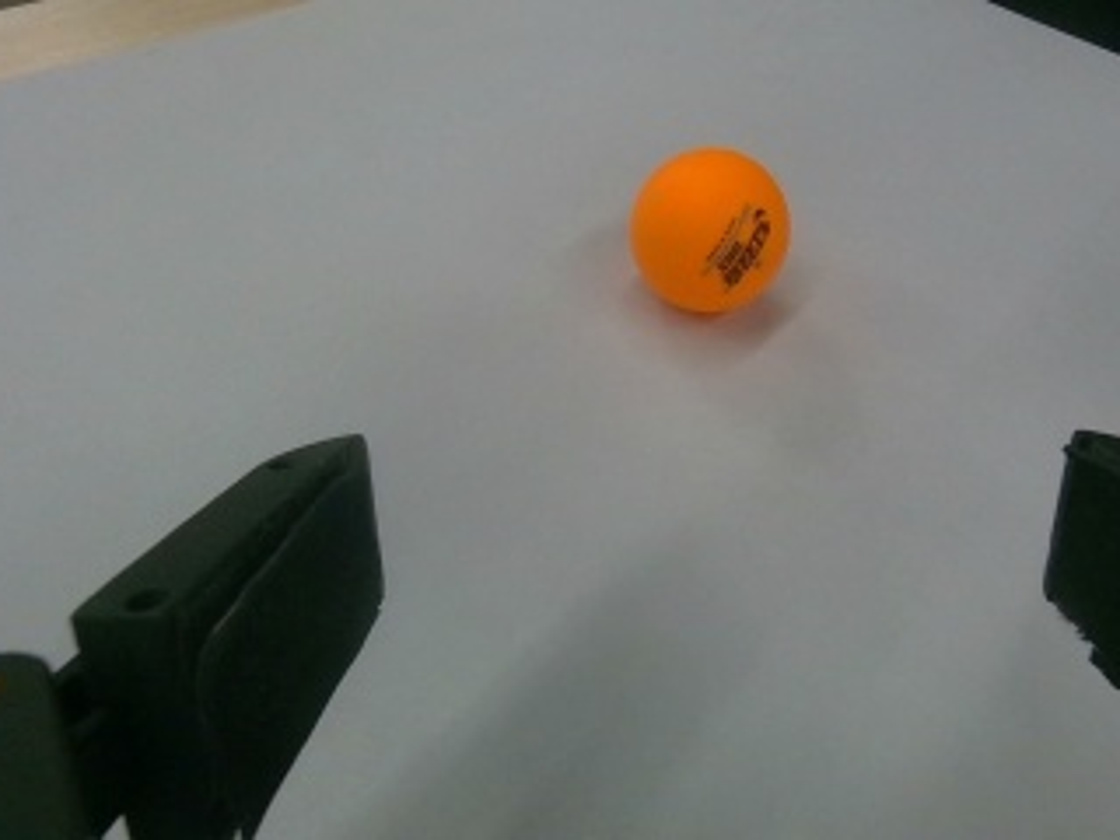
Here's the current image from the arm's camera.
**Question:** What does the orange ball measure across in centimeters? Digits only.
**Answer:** 3.9

